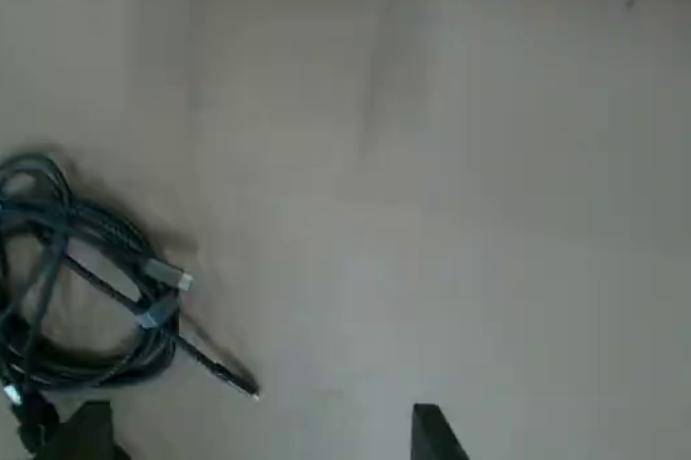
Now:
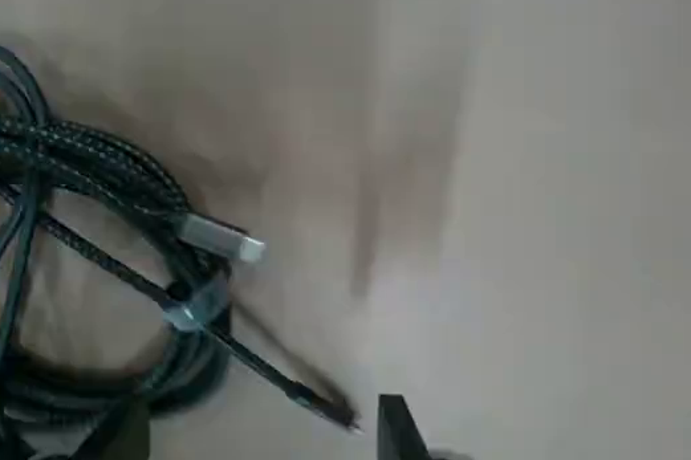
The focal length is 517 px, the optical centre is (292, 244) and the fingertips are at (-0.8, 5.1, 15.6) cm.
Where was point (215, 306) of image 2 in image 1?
[165, 315]
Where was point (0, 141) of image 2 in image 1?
[42, 213]
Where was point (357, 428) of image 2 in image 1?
[257, 396]
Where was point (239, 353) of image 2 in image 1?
[181, 343]
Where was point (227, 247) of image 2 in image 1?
[171, 279]
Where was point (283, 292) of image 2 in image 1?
[211, 304]
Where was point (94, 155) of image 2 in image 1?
[96, 222]
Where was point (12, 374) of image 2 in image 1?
[37, 354]
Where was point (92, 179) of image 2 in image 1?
[94, 236]
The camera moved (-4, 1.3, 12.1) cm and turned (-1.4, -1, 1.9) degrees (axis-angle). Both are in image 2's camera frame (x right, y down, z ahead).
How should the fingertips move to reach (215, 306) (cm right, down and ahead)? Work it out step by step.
Match in image 1: (165, 315)
Lens distortion: small
With the camera's turn undone = (165, 315) rotated by (1.4, 1, -1.9) degrees = (177, 306)
Disparity in x = 177 - 215 = -38 px
Pixels from centre = 177 - 292 = -115 px
Depth = (focal length × move right - pixels from centre × move ahead) / disparity = (517 × (-4) - (-115) × 12.1) / (-38) = (-2068 - (-1391.5)) / (-38) = -676.5 / (-38) = 17.8 cm
Right of the camera = (x - centre x) × depth / focal length = (215 - 292) × 17.8 / 517 = -2.7 cm
Down from the camera = (y - centre y) × depth / focal length = (306 - 244) × 17.8 / 517 = 2.1 cm
Offset = (right, down, depth) - fingertips = (-2.7, 2.1, 17.8) - (-0.8, 5.1, 15.6) = (-1.9, -3.0, 2.2) cm
Would the fingertips close on that exact spot? no
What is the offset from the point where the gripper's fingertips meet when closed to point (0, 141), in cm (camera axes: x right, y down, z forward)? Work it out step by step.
Match in image 1: (42, 213)
Lens distortion: small
With the camera's turn undone = (42, 213) rotated by (1.4, 1, -1.9) degrees = (52, 209)
Disparity in y = 209 - 141 = 68 px
Pixels from centre = 209 - 244 = -35 px
Depth = (focal length × move down - pixels from centre × move ahead) / disparity = (517 × 1.3 - (-35) × 12.1) / 68 = (672.1 - (-423.5)) / 68 = 1095.6 / 68 = 16.1 cm
Right of the camera ≈ -9.2 cm
Down from the camera ≈ -3.3 cm
Offset = (right, down, depth) - fingertips = (-9.2, -3.3, 16.1) - (-0.8, 5.1, 15.6) = (-8.4, -8.4, 0.5) cm
Would the fingertips close on that exact spot? no
